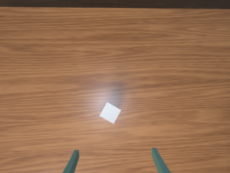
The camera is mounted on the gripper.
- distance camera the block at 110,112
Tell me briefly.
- Maybe 27.4 centimeters.
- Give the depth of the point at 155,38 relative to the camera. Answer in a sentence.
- It's 34.1 centimeters away.
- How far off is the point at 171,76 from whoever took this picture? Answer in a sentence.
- Its depth is about 33.2 centimeters.
